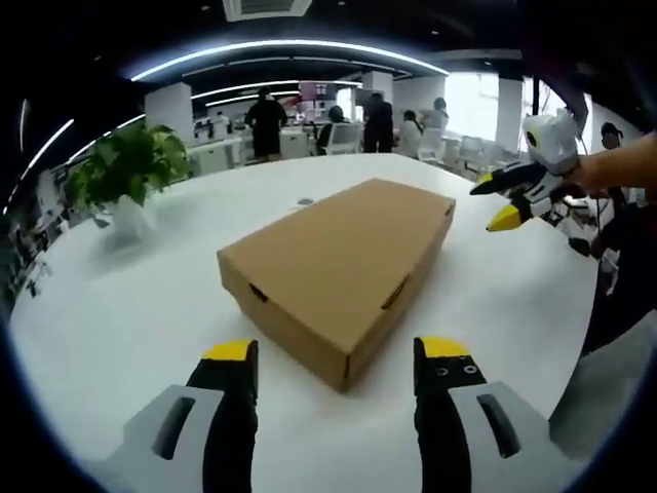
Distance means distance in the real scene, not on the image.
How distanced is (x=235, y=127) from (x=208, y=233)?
20.806 feet

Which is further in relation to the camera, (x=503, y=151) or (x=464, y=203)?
(x=503, y=151)

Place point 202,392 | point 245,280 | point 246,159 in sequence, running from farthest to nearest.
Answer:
point 246,159 > point 245,280 > point 202,392

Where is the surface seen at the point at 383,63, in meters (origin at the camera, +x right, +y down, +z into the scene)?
(1.222, -4.766, 4.119)

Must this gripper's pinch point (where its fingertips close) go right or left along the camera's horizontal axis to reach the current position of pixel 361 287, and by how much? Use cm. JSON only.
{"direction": "right", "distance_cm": 2.0}

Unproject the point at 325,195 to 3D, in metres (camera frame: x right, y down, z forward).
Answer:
(-0.028, -0.127, 0.553)

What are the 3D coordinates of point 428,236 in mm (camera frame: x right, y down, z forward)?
(92, -8, 205)

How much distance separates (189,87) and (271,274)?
6254 millimetres

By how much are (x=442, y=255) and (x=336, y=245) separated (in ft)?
0.747

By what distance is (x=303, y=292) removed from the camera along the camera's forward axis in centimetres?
14.3

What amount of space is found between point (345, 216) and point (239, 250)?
0.119 metres

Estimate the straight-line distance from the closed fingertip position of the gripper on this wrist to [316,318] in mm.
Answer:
11

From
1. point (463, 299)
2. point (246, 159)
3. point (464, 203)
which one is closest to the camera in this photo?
point (463, 299)

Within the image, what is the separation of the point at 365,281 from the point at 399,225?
97 mm

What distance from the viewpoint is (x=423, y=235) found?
8.11 inches

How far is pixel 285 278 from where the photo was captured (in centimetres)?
15.3

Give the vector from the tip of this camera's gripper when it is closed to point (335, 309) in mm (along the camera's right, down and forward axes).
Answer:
(1, -10, 9)

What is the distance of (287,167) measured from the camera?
0.843 m

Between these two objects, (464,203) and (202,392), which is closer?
(202,392)

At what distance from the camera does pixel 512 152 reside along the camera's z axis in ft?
9.845

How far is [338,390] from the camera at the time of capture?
0.162 m

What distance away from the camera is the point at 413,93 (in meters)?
4.822

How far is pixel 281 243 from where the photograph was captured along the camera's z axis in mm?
188

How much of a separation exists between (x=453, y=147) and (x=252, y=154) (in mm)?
3912

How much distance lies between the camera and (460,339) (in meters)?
0.198

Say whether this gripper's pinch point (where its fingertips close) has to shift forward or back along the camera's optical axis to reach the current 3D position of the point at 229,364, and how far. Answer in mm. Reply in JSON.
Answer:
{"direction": "back", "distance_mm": 48}

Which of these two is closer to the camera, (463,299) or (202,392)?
(202,392)
